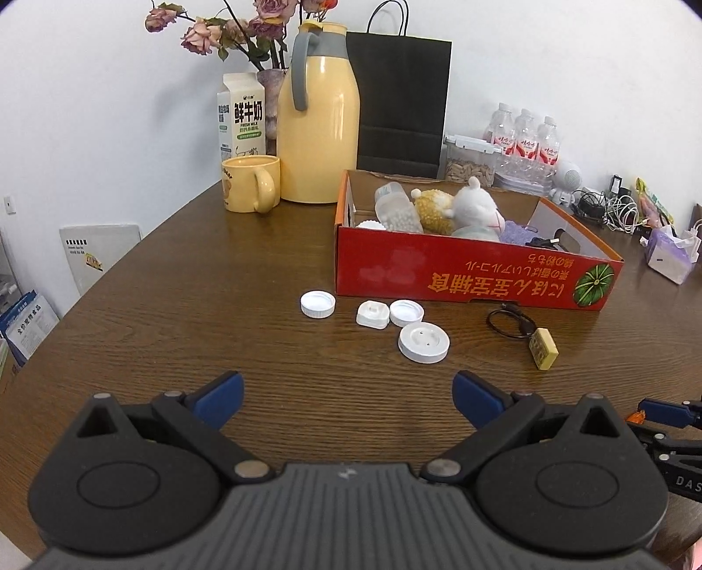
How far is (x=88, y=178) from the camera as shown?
742 mm

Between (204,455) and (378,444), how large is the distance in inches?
5.57

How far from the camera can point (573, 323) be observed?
0.293 metres

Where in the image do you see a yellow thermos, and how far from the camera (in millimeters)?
(318, 127), 458 millimeters

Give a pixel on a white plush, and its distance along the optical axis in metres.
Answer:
(476, 213), 0.304 metres

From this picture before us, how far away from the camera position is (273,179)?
1.575ft

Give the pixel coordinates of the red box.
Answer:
(474, 281)

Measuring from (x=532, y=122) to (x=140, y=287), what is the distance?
2.749 feet

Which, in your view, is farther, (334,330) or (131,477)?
(334,330)

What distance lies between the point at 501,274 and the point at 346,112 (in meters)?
0.355

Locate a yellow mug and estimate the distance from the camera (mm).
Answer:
(250,184), 456 mm

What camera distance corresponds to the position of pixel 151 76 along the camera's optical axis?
596 mm

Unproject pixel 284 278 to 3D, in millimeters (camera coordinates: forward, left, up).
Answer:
(332, 66, 15)

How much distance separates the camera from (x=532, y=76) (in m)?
0.565

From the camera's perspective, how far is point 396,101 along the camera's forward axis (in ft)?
1.810

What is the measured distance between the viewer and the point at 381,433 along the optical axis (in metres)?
0.190

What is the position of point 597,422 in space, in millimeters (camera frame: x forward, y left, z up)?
(72, -75, -39)

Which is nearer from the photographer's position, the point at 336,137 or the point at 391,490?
the point at 391,490

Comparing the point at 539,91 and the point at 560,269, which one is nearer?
the point at 560,269

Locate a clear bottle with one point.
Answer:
(397,213)

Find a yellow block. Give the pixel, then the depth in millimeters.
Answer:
[543,349], 233 millimeters

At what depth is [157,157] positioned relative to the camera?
72.2 cm

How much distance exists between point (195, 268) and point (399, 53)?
0.532 meters
